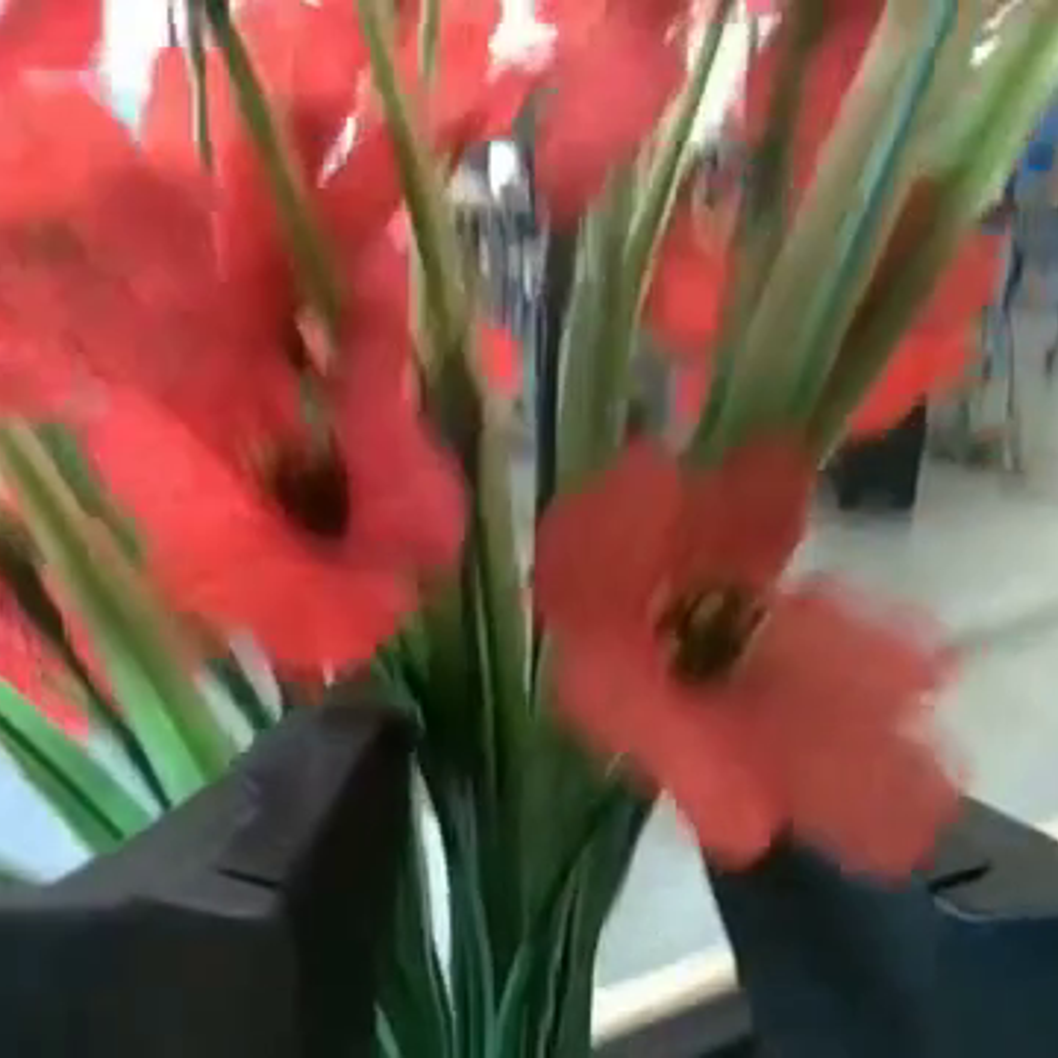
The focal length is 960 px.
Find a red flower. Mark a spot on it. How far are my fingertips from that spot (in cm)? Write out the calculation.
Where the fingertips would meet: pixel (559, 704), depth ≈ 11.0 cm
Red flower: pixel (747, 686), depth ≈ 8.0 cm
Forward = object depth - fingertip depth = 8.0 - 11.0 = -3.0 cm
Right of the fingertips ≈ 1.3 cm
Down from the fingertips ≈ -0.7 cm
Straight-line distance = √(forward² + right² + down²) = √((-3.0)² + 1.3² + (-0.7)²) = 3.3 cm
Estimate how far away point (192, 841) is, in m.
0.063
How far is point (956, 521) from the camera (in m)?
3.234
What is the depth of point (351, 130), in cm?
8.3
